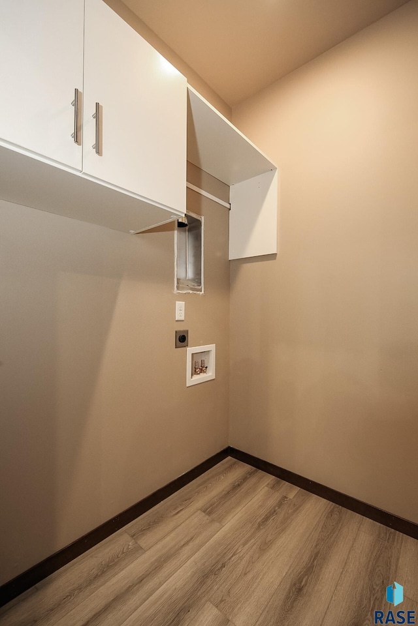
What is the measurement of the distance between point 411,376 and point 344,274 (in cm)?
69

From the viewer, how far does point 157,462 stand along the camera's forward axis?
1.78 metres

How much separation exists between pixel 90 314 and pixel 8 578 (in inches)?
45.8

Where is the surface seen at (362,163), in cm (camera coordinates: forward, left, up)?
(170, -93, 91)

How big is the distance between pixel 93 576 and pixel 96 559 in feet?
0.27

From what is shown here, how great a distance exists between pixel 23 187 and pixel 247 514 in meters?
2.05

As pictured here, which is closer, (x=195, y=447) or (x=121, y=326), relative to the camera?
(x=121, y=326)

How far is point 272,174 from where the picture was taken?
2.08 meters

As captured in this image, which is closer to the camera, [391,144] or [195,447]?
[391,144]

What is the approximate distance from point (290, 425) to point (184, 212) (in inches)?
64.2

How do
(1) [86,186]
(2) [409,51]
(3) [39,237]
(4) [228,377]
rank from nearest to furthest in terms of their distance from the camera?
(1) [86,186] → (3) [39,237] → (2) [409,51] → (4) [228,377]

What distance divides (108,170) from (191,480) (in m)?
2.01

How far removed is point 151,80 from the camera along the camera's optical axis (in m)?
1.18

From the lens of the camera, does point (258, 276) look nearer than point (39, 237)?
No

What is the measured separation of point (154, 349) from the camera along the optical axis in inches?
69.1

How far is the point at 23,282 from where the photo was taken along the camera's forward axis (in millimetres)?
1208

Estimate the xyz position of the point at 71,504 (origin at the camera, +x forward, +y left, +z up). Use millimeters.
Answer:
(1369, 674, -940)

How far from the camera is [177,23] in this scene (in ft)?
5.41

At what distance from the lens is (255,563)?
4.51 feet

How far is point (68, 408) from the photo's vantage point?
4.45 feet

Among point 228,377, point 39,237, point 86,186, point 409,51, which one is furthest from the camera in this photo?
point 228,377

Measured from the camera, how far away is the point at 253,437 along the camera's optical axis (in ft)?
7.32

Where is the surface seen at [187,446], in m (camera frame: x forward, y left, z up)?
(2.00, 0.15, -0.95)
